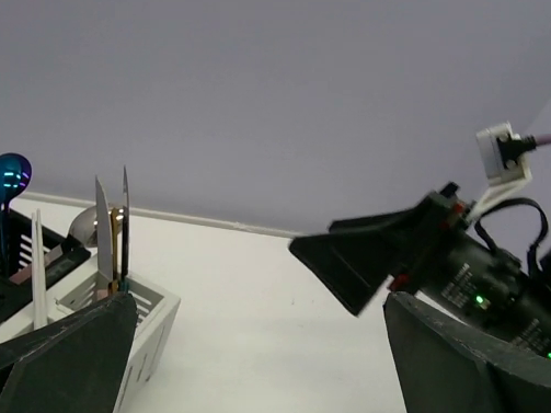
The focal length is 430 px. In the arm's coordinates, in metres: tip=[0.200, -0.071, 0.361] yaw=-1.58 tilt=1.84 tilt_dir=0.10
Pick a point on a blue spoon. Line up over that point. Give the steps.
Blue spoon: pixel (6, 173)
Going straight down, the gripper lands: below the picture
Gap right in the picture ≈ -0.224 m
Gap up in the picture ≈ 0.300 m
Picture right, in the arm's axes = (cos(yaw), sin(yaw)) = (cos(-1.58), sin(-1.58)) = (-0.009, -1.000)
Picture up, in the arm's axes = (-sin(yaw), cos(yaw)) = (1.000, -0.009)
Move = gap right × picture right + gap up × picture up = -0.224 × (-0.009, -1.000) + 0.300 × (1.000, -0.009) = (0.302, 0.221) m
Target = tip + move = (0.200, -0.071) + (0.302, 0.221) = (0.502, 0.150) m
Length of the move = √(0.302² + 0.221²) = 0.374 m
Lined up already (within 0.02 m)? 0.374 ≥ 0.02, so no
